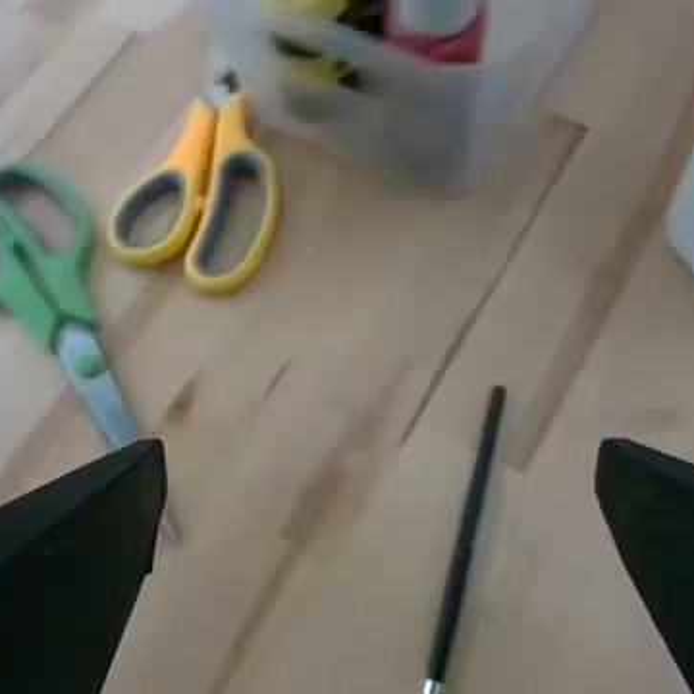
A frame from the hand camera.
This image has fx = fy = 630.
Relative to where the hand is now, is the yellow-handled scissors seen at <216, 160> left or right?
A. right
B. left
B.
What's the approach distance from the fingertips to the green-handled scissors seen at <37, 282>?
A. 174 mm
B. 68 mm
C. 109 mm
D. 43 mm
A.
Measure the sideways offset of the green-handled scissors seen at <37, 282> from the jaws.
A. left: 140 mm
B. right: 140 mm
A.
Along the gripper's pointing direction, would the yellow-handled scissors seen at <216, 160> lie beyond a 300 mm advance?
A. Yes
B. No
B.
In this wrist-cam shot, should you move up or down to point straight at the yellow-handled scissors seen at <216, 160>?
A. up
B. down
A.
